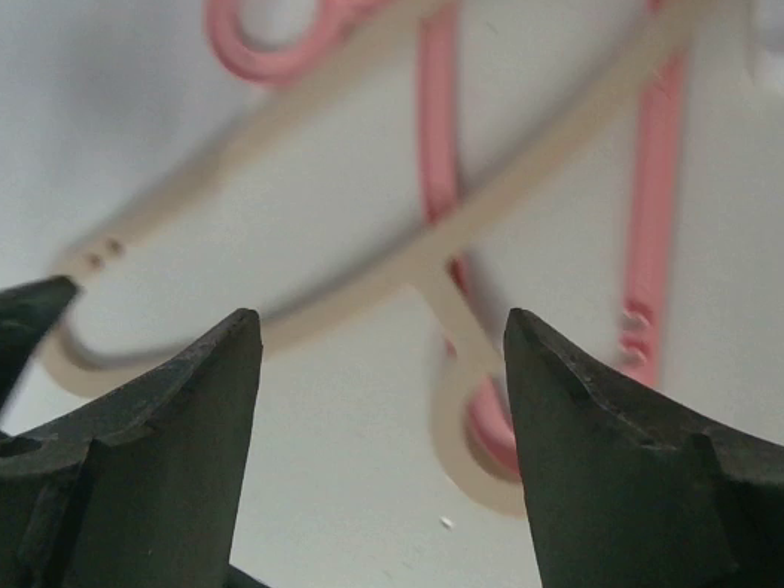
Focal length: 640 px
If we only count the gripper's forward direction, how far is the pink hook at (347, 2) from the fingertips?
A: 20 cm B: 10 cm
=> A
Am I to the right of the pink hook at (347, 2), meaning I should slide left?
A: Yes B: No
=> A
